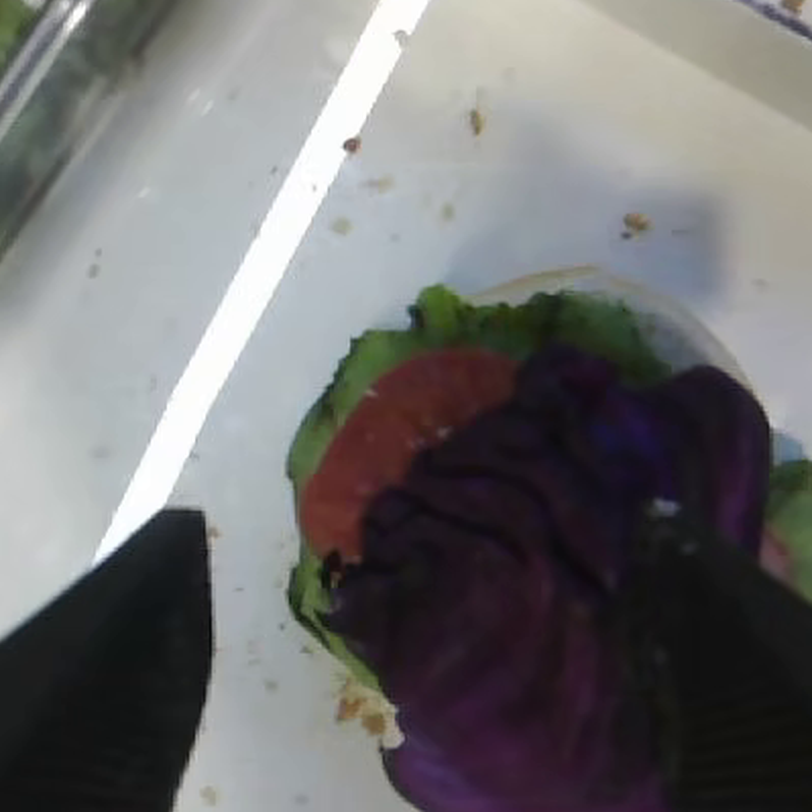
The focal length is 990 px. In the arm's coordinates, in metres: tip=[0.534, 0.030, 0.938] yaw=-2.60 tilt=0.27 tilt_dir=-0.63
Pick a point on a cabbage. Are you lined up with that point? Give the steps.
Cabbage: pixel (556, 597)
Going straight down, the gripper lands at: (448, 470)
Error right in the picture ~ 0.018 m
Error up in the picture ~ -0.017 m
Picture right, in the arm's axes = (cos(yaw), sin(yaw)) = (cos(-2.60), sin(-2.60)) = (-0.857, -0.516)
Picture up, in the arm's axes = (-sin(yaw), cos(yaw)) = (0.516, -0.857)
Move = error right * picture right + error up * picture up = 0.018 * (-0.857, -0.516) + (-0.017) * (0.516, -0.857) = (-0.024, 0.005) m
Goal = tip + move = (0.534, 0.030) + (-0.024, 0.005) = (0.510, 0.035) m
Distance to move = sqrt((-0.024)**2 + 0.005**2) = 0.025 m
Lined up (within 0.02 m)? 0.025 >= 0.02, so no
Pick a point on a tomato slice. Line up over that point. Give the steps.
Tomato slice: pixel (401, 434)
Going straight down, the gripper lands at: (448, 470)
Error right in the picture ~ -0.010 m
Error up in the picture ~ 0.003 m
Picture right, in the arm's axes = (cos(yaw), sin(yaw)) = (cos(-2.60), sin(-2.60)) = (-0.857, -0.516)
Picture up, in the arm's axes = (-sin(yaw), cos(yaw)) = (0.516, -0.857)
Move = error right * picture right + error up * picture up = -0.010 * (-0.857, -0.516) + 0.003 * (0.516, -0.857) = (0.010, 0.003) m
Goal = tip + move = (0.534, 0.030) + (0.010, 0.003) = (0.544, 0.033) m
Distance to move = sqrt(0.010**2 + 0.003**2) = 0.010 m
Lined up before moving (within 0.02 m)? 0.010 < 0.02, so yes
